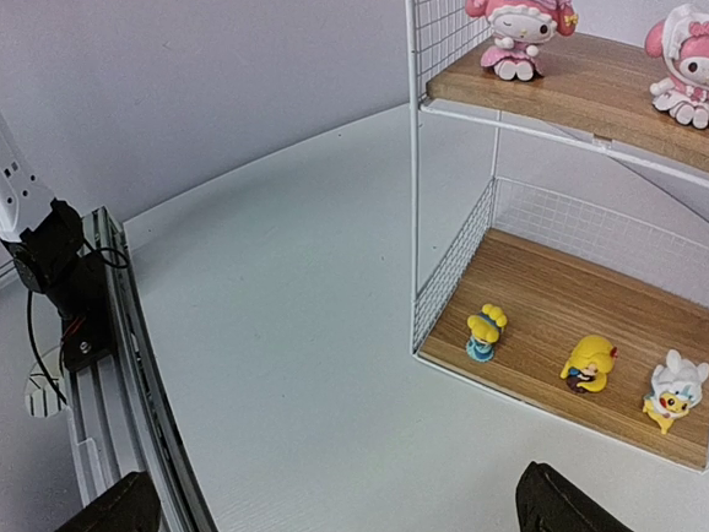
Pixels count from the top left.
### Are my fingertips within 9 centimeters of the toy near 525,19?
no

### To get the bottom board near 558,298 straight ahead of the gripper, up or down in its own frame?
In the tool frame, pointing straight at the bottom board near 558,298 requires the gripper to move down.

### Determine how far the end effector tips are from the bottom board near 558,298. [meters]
The distance from the fingertips to the bottom board near 558,298 is 0.37 meters.

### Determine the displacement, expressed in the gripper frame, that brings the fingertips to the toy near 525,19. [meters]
The fingertips will meet the toy near 525,19 after a gripper-frame move of 0.09 meters to the right, 0.13 meters up and 0.14 meters forward.

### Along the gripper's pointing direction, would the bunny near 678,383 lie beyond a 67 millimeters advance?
yes

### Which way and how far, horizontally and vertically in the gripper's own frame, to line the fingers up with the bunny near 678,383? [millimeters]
The sideways and vertical offset from the gripper's axis to the bunny near 678,383 is 257 millimeters to the right and 83 millimeters down.

